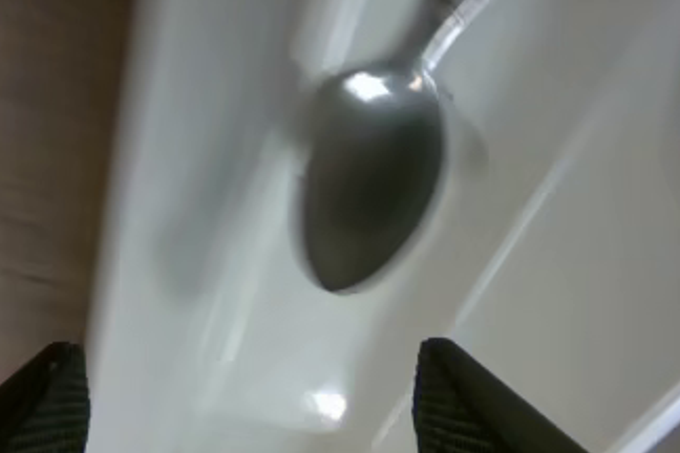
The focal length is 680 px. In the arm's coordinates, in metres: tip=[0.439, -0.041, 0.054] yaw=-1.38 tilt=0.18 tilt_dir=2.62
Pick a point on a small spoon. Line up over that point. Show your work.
Small spoon: pixel (376, 126)
Going straight down, the gripper lands at: (287, 130)
Offset right in the image ≈ 0.019 m
Offset up in the image ≈ 0.003 m
Image right, in the arm's axes = (cos(yaw), sin(yaw)) = (cos(-1.38), sin(-1.38)) = (0.190, -0.982)
Image up, in the arm's axes = (-sin(yaw), cos(yaw)) = (0.982, 0.190)
Move = offset right · image right + offset up · image up = 0.019 · (0.190, -0.982) + 0.003 · (0.982, 0.190) = (0.007, -0.018) m
New position = tip + move = (0.439, -0.041) + (0.007, -0.018) = (0.446, -0.059) m
Distance to move = √(0.007² + (-0.018)²) = 0.019 m
Lined up before moving (within 0.02 m)? 0.019 < 0.02, so yes
